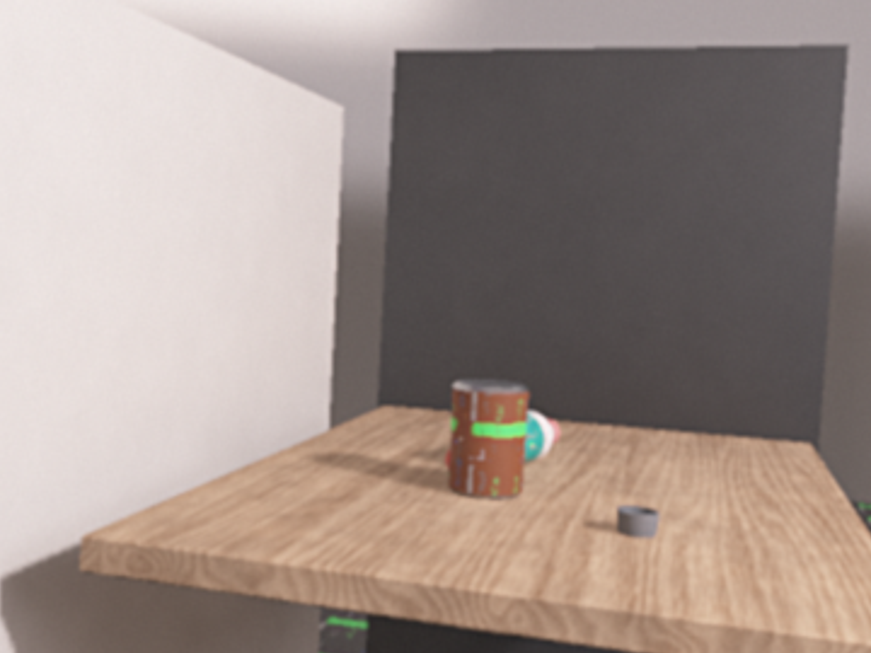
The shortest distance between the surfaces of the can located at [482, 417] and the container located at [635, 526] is 0.128 metres.
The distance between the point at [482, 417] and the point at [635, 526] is 0.186 metres.
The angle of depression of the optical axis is 3 deg.
